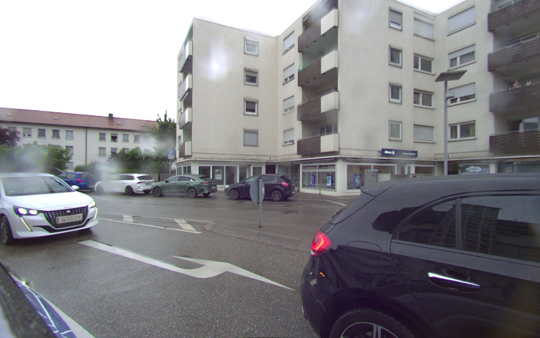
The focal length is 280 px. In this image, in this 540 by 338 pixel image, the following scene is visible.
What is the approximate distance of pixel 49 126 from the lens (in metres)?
47.3

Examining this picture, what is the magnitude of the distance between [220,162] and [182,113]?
6.51 meters

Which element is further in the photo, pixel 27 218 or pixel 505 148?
pixel 505 148

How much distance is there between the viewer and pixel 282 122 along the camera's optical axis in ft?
85.5

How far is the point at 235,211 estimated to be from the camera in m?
10.9

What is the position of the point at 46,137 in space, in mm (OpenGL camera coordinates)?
(-36720, 4914, -47007)

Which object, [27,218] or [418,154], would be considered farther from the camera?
[418,154]

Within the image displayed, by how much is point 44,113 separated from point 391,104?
5743 cm

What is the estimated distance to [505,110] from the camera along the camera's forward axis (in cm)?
1947

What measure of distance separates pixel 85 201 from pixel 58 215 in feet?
2.23

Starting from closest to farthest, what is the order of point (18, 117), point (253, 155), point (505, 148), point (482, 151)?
point (505, 148) < point (482, 151) < point (253, 155) < point (18, 117)

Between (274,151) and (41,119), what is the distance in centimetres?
4521

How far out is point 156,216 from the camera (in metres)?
9.31

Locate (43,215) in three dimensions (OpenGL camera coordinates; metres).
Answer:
(-4.74, -0.98, -5.98)

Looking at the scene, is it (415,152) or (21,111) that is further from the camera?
(21,111)

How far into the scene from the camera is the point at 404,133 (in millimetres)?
21417

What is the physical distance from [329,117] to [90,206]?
18.2m

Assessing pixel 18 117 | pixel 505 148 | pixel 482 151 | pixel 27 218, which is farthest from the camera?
pixel 18 117

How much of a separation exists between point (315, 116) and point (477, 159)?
39.4ft

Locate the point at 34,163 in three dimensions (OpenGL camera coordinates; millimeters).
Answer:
(-25653, 497, -31063)

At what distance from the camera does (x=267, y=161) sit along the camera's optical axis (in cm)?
2608

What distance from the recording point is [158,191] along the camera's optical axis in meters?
18.3

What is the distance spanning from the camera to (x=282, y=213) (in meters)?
10.4
